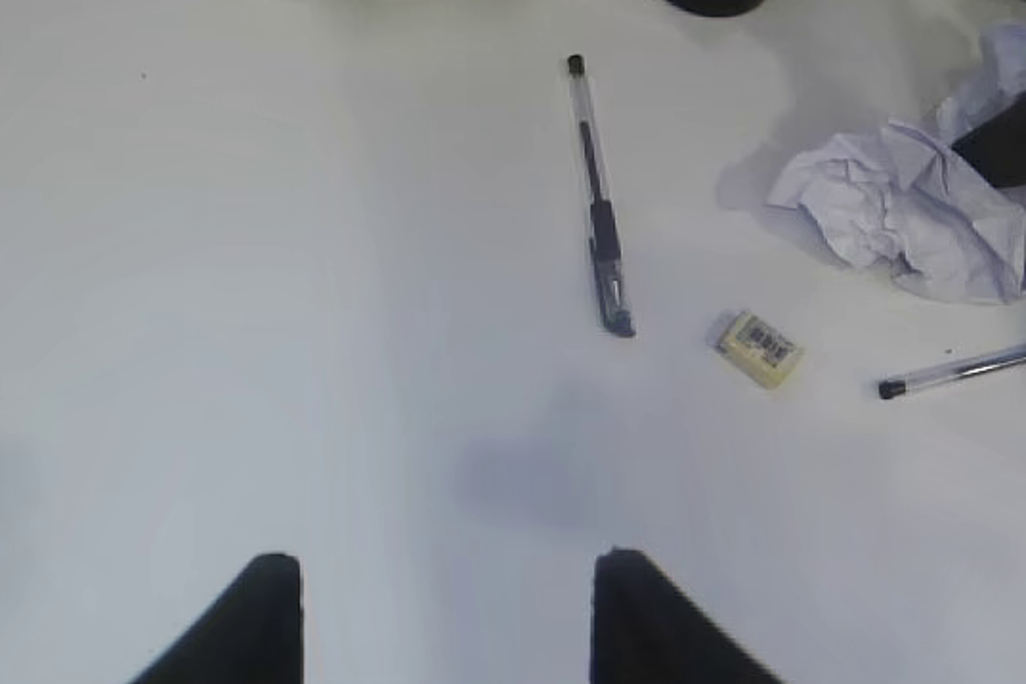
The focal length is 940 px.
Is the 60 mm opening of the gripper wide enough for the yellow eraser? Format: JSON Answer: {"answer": true}
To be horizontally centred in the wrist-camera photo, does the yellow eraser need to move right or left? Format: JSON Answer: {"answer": "left"}
